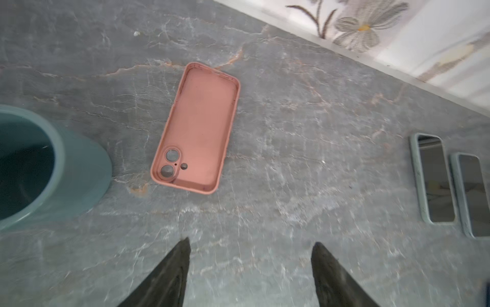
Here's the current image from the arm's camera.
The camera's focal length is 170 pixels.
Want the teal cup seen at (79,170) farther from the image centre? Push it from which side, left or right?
right

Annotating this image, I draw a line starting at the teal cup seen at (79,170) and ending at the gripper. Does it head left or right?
right

